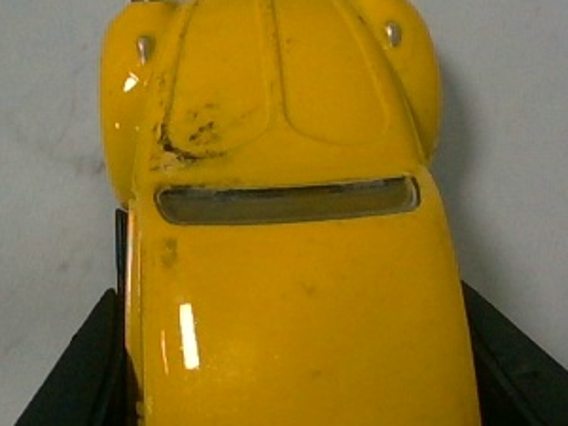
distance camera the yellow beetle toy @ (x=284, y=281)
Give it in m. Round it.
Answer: ~0.08 m.
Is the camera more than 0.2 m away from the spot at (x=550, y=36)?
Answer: Nope.
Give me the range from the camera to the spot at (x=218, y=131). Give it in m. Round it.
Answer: ~0.09 m.
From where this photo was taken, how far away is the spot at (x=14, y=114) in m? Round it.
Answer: ~0.12 m.
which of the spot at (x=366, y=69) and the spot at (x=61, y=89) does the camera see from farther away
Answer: The spot at (x=61, y=89).
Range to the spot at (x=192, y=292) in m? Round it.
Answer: ~0.08 m.
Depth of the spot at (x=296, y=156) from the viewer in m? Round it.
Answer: ~0.09 m.
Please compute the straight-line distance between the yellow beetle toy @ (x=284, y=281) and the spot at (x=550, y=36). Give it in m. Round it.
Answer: ~0.08 m.
